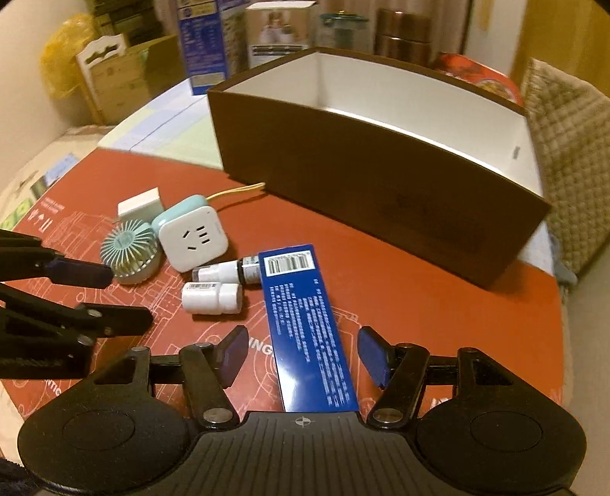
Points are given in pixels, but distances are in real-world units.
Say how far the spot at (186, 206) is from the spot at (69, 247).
Somewhere around 18.6 centimetres.

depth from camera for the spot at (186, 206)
I'd say 28.1 centimetres.

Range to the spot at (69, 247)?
Close to 28.4 centimetres.

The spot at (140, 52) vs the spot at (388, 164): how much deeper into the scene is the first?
Estimated 61.4 centimetres.

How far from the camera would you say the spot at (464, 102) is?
33.0 centimetres.

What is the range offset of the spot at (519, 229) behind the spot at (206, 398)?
The gap is 12.0 centimetres.

